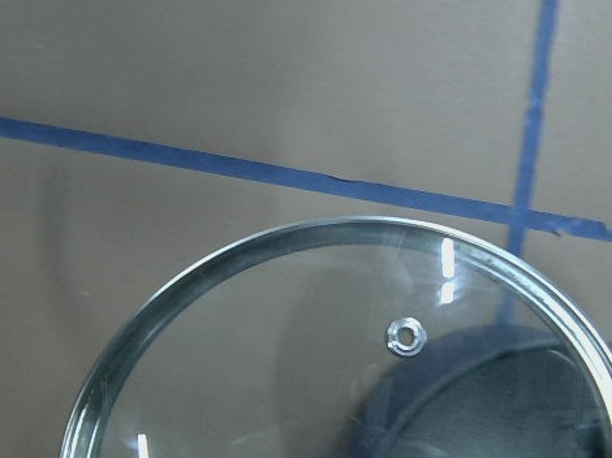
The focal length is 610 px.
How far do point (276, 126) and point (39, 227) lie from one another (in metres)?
0.132

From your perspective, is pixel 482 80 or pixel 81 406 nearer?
pixel 81 406

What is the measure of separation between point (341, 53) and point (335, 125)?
0.037 m

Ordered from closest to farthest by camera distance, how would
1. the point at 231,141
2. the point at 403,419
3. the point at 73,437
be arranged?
the point at 73,437 < the point at 403,419 < the point at 231,141

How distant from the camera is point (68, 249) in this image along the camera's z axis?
0.318 metres

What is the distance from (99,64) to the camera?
321mm

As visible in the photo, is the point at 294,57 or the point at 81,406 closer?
the point at 81,406

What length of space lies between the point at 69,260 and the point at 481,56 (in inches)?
9.49

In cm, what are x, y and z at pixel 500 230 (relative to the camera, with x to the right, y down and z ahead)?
(10.5, 0.1, 32.3)

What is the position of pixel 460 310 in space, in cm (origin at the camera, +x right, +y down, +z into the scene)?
(6.2, 3.3, 24.0)

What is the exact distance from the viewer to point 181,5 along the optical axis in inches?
12.70

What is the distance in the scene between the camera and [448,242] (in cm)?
22.0

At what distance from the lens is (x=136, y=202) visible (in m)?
0.320

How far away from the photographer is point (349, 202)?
1.058ft

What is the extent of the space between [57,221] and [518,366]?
0.235m

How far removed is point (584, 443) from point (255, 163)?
202mm

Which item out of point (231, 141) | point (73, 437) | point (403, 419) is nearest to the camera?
point (73, 437)

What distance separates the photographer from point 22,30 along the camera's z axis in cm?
32.0

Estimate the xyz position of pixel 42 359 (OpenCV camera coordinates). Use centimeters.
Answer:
(-13.6, 6.8, 31.7)

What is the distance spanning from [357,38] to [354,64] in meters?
0.014

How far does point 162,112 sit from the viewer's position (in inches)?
12.64

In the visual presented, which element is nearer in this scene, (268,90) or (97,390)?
(97,390)

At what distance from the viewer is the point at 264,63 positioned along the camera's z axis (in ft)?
1.059
